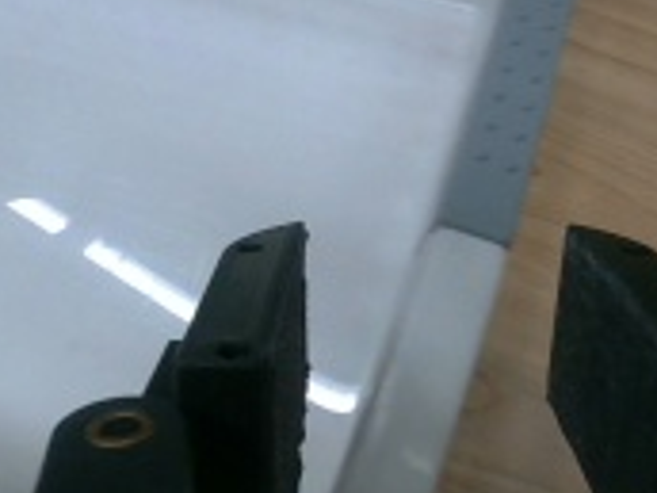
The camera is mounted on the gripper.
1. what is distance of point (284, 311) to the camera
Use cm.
8.5 cm
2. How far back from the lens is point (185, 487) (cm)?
6.3 cm
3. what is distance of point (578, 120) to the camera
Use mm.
225 mm
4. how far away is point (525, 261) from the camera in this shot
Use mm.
202 mm
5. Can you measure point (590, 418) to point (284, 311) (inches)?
1.5 in
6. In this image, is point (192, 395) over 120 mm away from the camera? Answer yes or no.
No
